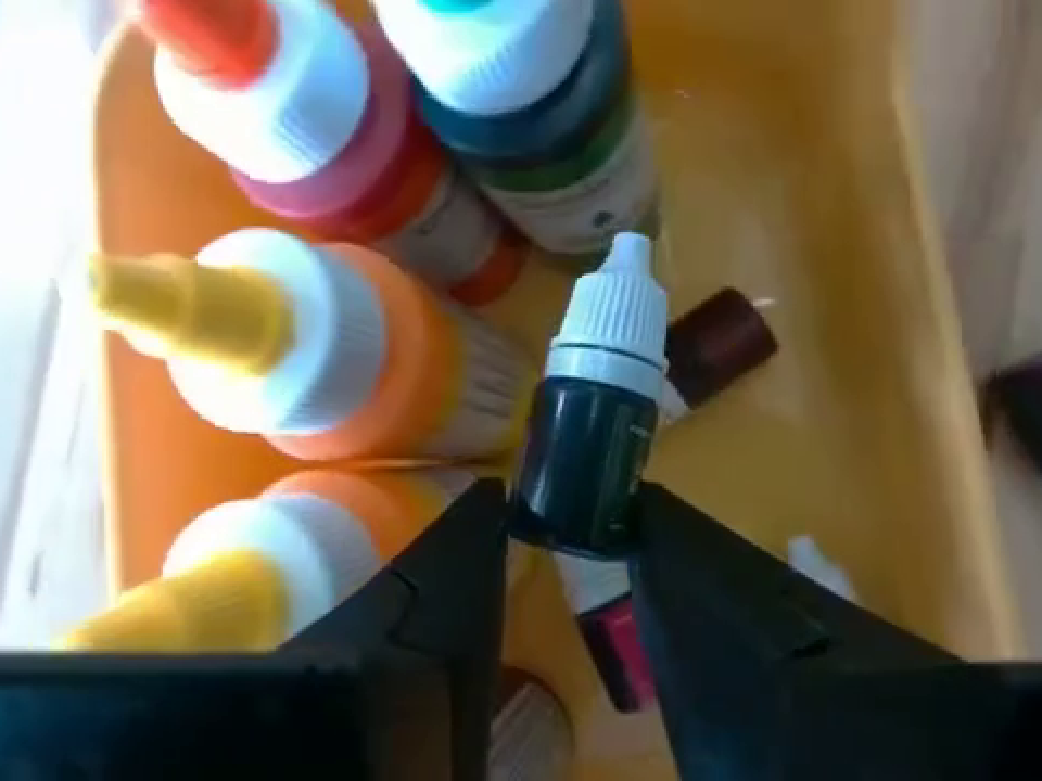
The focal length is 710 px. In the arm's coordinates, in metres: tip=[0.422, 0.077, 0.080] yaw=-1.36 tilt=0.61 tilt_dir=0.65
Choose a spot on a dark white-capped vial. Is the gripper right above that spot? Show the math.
Dark white-capped vial: at (591, 424)
Going straight down, the gripper lands at: (579, 518)
Error right in the picture ≈ 0.005 m
Error up in the picture ≈ 0.011 m
Picture right, in the arm's axes = (cos(yaw), sin(yaw)) = (cos(-1.36), sin(-1.36)) = (0.209, -0.978)
Picture up, in the arm's axes = (-sin(yaw), cos(yaw)) = (0.978, 0.209)
Move = error right · picture right + error up · picture up = 0.005 · (0.209, -0.978) + 0.011 · (0.978, 0.209) = (0.012, -0.003) m
Target = tip + move = (0.422, 0.077) + (0.012, -0.003) = (0.434, 0.074) m
Distance to move = √(0.012² + (-0.003)²) = 0.012 m
Lined up (within 0.02 m)? 0.012 < 0.02, so yes
